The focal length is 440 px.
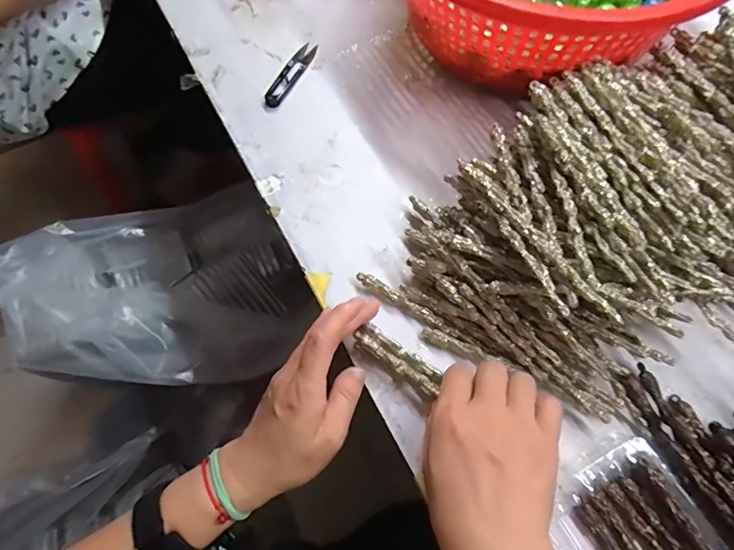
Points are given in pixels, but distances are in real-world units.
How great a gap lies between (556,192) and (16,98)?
0.851 meters

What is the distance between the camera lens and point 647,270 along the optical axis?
29.7 cm

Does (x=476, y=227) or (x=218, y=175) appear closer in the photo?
(x=476, y=227)

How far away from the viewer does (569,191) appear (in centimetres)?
32.5

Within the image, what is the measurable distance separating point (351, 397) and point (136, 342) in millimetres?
488

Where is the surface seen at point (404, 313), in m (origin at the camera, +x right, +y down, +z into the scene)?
(0.033, 0.034, 0.393)

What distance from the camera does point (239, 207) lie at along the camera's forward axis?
0.846 metres

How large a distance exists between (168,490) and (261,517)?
14.86 inches

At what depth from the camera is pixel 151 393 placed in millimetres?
955

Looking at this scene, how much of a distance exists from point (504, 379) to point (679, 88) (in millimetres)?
275

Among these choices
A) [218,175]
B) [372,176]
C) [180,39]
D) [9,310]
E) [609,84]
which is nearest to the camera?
[609,84]

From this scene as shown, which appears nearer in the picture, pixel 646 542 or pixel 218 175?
pixel 646 542

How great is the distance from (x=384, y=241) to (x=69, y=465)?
2.839 feet

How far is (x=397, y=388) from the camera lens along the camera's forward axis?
368mm

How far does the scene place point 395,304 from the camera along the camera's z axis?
1.297 ft

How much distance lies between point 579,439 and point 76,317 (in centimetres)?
65.5

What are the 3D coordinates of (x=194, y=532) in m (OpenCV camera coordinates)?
(-0.123, 0.184, 0.317)

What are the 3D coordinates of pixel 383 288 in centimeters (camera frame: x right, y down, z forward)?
(1.5, 1.2, 39.1)

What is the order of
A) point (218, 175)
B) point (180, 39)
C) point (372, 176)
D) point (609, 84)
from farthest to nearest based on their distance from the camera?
point (218, 175)
point (180, 39)
point (372, 176)
point (609, 84)

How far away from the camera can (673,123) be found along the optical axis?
1.084 feet

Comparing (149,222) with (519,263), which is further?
(149,222)

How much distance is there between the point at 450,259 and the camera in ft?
1.166

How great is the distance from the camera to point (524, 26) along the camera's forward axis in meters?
0.381
